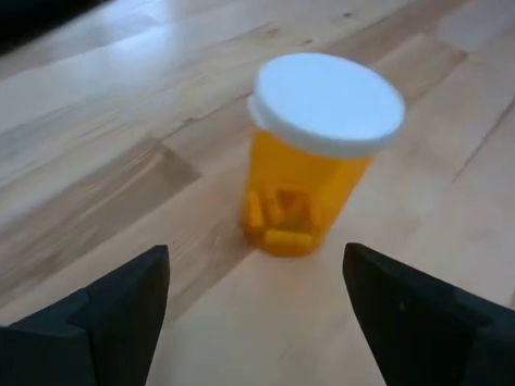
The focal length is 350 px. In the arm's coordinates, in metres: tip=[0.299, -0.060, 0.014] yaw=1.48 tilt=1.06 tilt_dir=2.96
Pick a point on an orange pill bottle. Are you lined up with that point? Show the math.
Orange pill bottle: pixel (313, 153)
Going straight down, the gripper lands at: (241, 303)
Offset right in the image ≈ 0.009 m
Offset up in the image ≈ 0.016 m
Image right, in the arm's axes = (cos(yaw), sin(yaw)) = (cos(1.48), sin(1.48)) = (0.091, 0.996)
Image up, in the arm's axes = (-sin(yaw), cos(yaw)) = (-0.996, 0.091)
Move = offset right × image right + offset up × image up = 0.009 × (0.091, 0.996) + 0.016 × (-0.996, 0.091) = (-0.015, 0.010) m
New position = tip + move = (0.299, -0.060) + (-0.015, 0.010) = (0.284, -0.050) m
Length of the move = √((-0.015)² + 0.010²) = 0.018 m
Lined up (within 0.02 m)? 0.018 < 0.02, so yes
